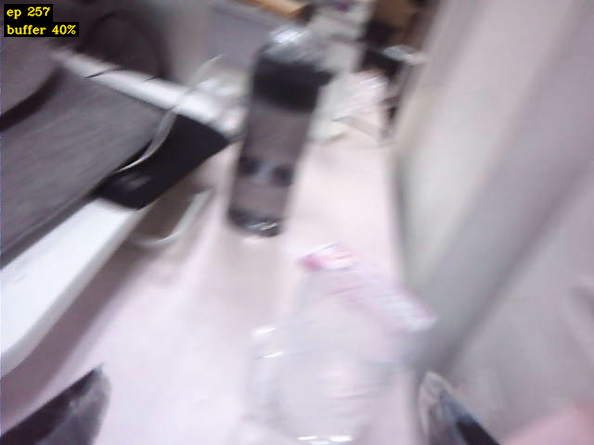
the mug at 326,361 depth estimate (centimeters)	35.0
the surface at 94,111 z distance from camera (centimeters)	41.0
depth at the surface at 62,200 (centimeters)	31.5
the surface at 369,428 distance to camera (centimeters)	30.9
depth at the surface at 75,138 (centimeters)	37.5
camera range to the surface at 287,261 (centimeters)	44.5
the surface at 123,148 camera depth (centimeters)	38.6
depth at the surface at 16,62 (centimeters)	39.6
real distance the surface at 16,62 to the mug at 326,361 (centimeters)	39.6
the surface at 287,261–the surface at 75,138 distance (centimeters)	22.9
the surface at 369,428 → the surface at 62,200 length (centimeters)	28.2
